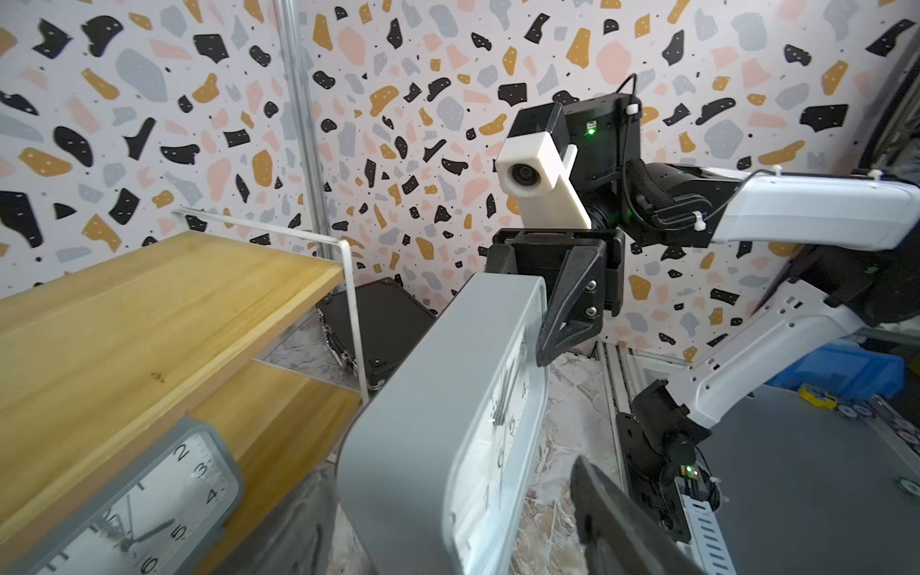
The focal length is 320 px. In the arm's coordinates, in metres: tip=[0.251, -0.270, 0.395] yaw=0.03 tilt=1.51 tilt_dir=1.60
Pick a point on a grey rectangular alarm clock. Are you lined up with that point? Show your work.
Grey rectangular alarm clock: pixel (436, 456)
Spot straight below the gripper: (455, 481)
Error right in the image: about -0.005 m
Error up in the image: about 0.003 m
Image right, in the arm's axes = (cos(yaw), sin(yaw)) = (cos(0.03), sin(0.03)) = (1.000, 0.030)
Image up, in the arm's axes = (-sin(yaw), cos(yaw)) = (-0.030, 1.000)
Move = error right * image right + error up * image up = -0.005 * (1.000, 0.030) + 0.003 * (-0.030, 1.000) = (-0.005, 0.003) m
Target = tip + move = (0.251, -0.270) + (-0.005, 0.003) = (0.246, -0.267) m
Distance to move = sqrt((-0.005)^2 + 0.003^2) = 0.006 m
Lined up (within 0.02 m)? 0.006 < 0.02, so yes
